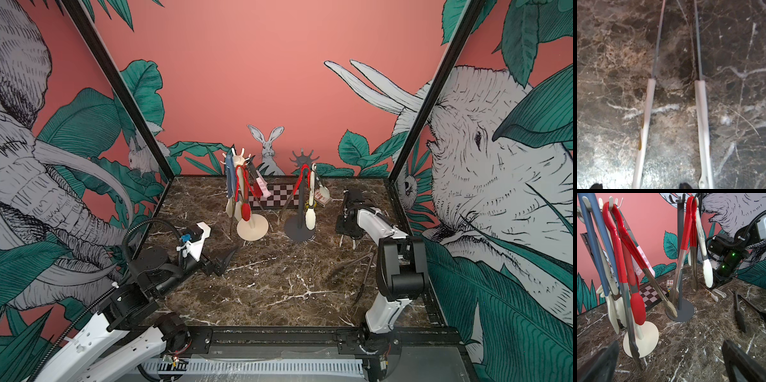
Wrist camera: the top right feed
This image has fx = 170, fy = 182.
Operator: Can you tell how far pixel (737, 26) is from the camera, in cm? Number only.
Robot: 14.4
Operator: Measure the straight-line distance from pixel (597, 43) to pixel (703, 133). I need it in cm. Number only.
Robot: 10.6
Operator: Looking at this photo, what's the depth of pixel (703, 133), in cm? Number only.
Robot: 13.3
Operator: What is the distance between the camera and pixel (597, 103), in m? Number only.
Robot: 0.141
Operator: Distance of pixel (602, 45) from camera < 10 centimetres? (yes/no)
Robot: No.
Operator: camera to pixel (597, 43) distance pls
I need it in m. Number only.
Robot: 0.133
